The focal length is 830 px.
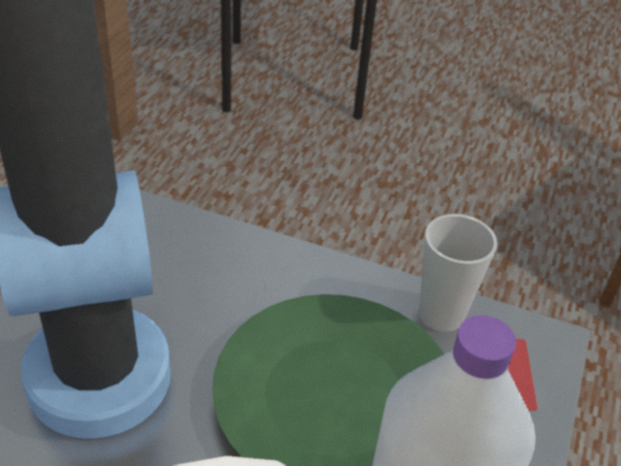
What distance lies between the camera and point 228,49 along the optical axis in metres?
2.248

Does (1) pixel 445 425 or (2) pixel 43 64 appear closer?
(1) pixel 445 425

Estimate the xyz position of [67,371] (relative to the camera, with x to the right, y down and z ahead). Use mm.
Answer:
(-209, 119, 708)

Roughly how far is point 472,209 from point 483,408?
1.739 metres

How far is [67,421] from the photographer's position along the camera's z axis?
2.322 ft

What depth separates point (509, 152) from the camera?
233.0 centimetres

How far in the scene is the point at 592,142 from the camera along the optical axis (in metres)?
2.390

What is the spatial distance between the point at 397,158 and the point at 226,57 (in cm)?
54.3

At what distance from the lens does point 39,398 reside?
0.713m

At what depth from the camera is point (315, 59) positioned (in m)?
2.626

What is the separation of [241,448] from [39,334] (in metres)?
0.219

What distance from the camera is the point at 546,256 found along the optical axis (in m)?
2.033

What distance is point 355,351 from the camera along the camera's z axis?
2.665 ft

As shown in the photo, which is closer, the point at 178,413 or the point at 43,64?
the point at 43,64

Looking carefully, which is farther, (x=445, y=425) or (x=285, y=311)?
(x=285, y=311)

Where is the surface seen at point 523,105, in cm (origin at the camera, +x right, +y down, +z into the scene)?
(63.9, -38.3, 250.6)

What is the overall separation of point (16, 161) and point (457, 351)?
0.319 metres

